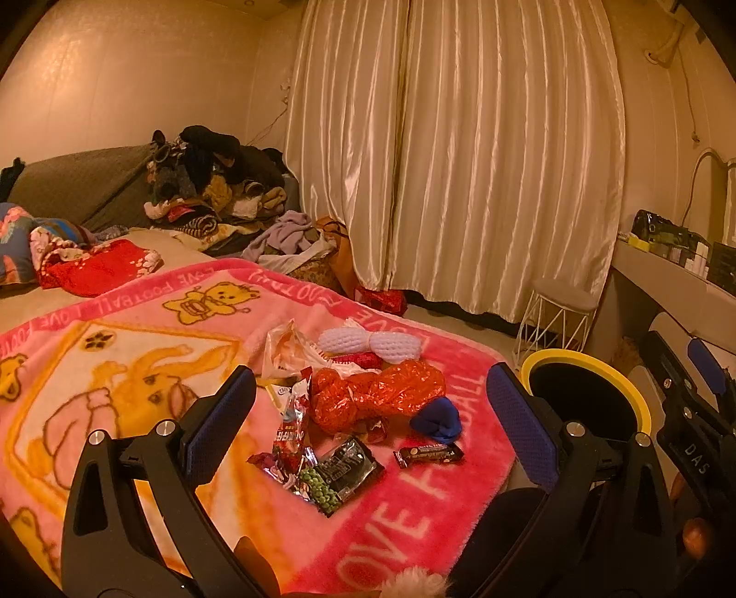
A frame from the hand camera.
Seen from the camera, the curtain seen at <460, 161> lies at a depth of 4 ft.
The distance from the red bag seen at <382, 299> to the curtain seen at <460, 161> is 3 ft.
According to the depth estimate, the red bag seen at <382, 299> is 5 ft from the camera.
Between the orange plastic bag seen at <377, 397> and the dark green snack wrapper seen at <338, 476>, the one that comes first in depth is the dark green snack wrapper.
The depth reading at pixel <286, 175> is 6 ft.
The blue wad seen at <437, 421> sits 1 ft from the camera.
